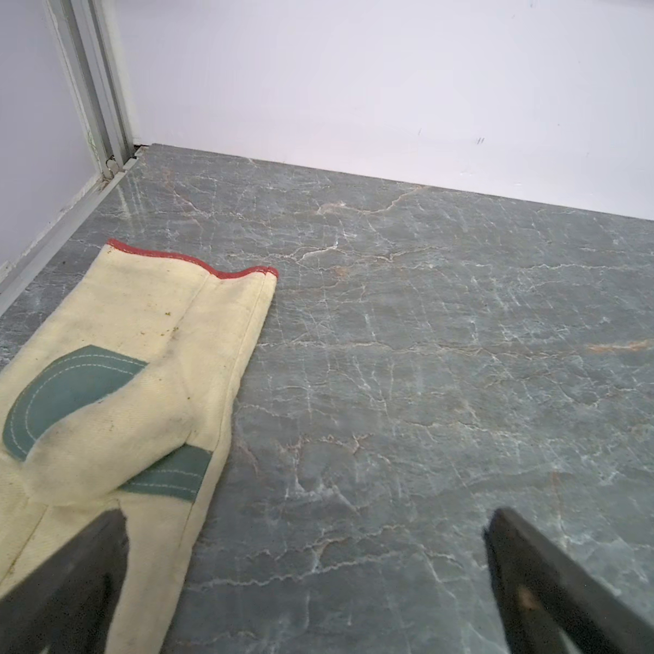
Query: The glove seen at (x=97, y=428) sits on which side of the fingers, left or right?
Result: left
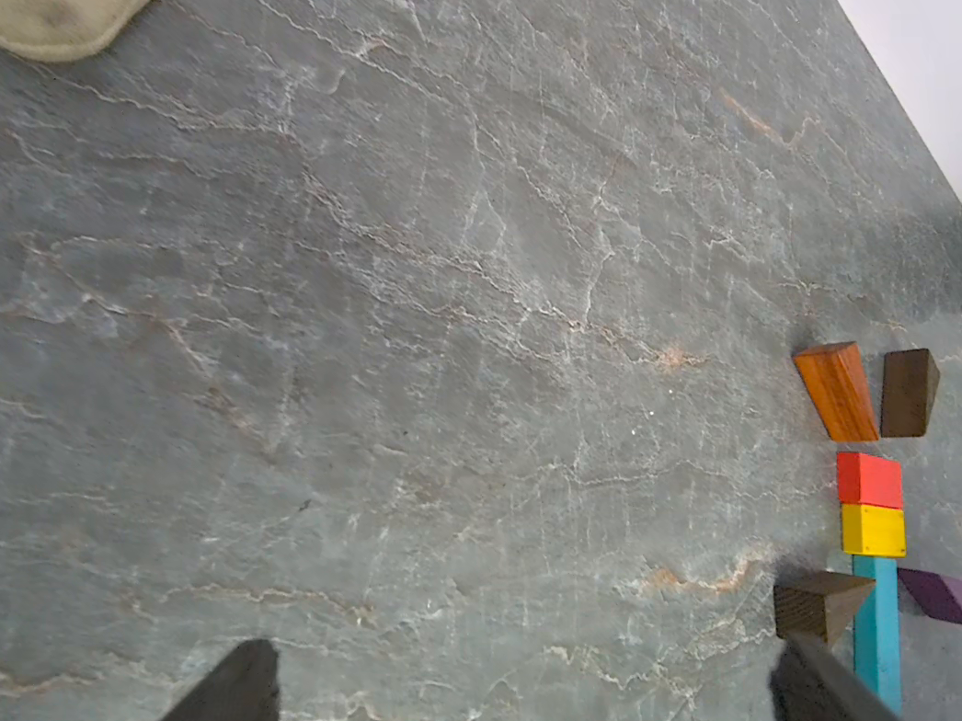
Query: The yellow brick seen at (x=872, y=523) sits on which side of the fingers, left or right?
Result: right
